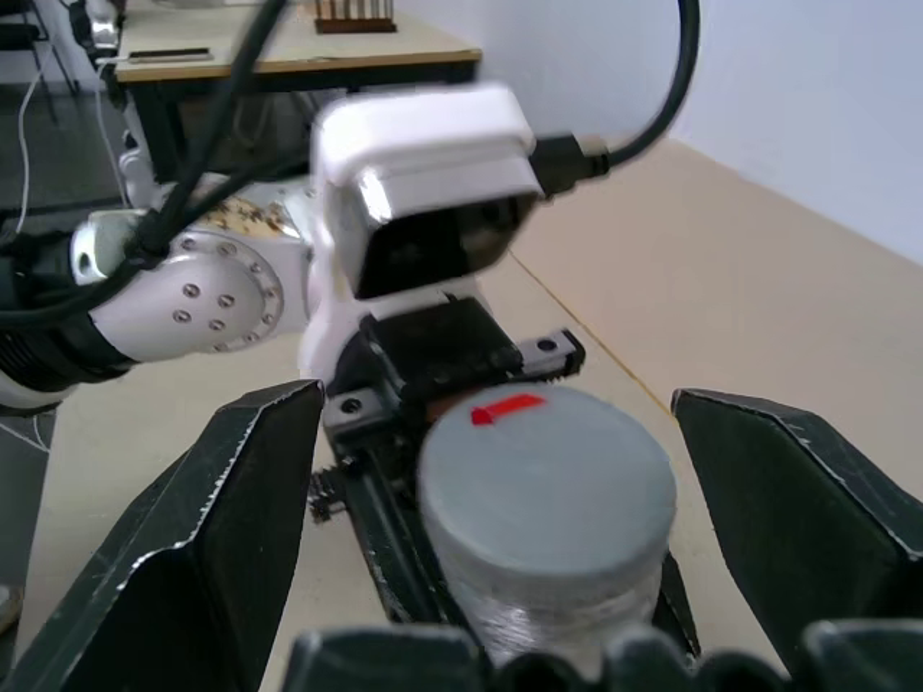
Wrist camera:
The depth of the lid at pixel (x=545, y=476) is one hundred three millimetres.
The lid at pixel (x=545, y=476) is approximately forty-four millimetres in width.
